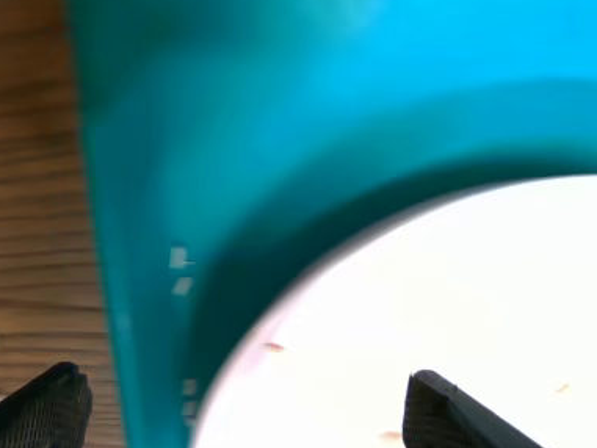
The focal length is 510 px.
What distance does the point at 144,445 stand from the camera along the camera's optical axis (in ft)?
0.52

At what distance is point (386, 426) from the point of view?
152mm

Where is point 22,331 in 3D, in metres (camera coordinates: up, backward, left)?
(-0.032, -0.142, 0.081)

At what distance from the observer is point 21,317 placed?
0.460 feet

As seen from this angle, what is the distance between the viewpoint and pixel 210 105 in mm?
119

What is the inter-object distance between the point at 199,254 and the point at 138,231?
0.02 m

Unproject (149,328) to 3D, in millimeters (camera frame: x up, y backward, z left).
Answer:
(-29, -141, 42)

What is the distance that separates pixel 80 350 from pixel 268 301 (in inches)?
2.33

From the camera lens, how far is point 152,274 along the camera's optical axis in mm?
135

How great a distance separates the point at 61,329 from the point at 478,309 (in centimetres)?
11.6

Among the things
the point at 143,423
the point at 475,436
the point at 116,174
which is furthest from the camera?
the point at 143,423

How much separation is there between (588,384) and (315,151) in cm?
10.4

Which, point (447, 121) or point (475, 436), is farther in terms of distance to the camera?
point (447, 121)

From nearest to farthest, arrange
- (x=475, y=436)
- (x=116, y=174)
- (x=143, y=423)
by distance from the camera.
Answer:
(x=475, y=436) < (x=116, y=174) < (x=143, y=423)

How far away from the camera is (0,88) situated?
0.11 m

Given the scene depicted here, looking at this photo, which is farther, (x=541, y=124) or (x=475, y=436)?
(x=541, y=124)

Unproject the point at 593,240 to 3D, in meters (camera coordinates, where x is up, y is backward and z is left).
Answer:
(-0.004, -0.129, -0.070)

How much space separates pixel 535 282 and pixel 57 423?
115mm

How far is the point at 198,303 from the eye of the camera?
140 mm

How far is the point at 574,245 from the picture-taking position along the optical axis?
0.425ft

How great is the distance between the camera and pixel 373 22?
0.385 ft

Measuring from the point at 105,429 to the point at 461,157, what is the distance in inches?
5.36

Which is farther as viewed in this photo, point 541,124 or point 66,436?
point 541,124
